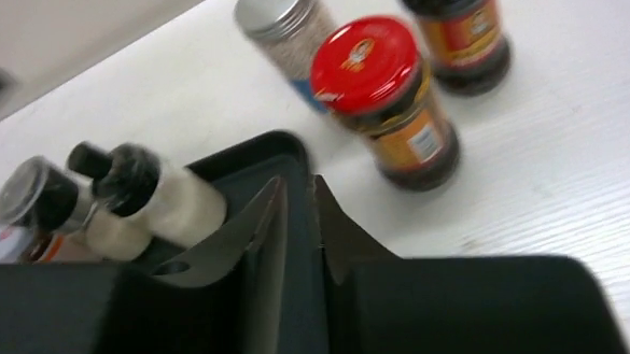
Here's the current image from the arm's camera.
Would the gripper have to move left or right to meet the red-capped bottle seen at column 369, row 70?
right
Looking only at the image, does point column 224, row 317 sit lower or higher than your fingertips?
lower
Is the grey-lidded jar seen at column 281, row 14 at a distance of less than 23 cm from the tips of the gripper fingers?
yes
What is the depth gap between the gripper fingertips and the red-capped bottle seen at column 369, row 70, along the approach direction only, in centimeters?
9.2
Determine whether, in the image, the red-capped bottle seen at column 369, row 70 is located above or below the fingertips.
above
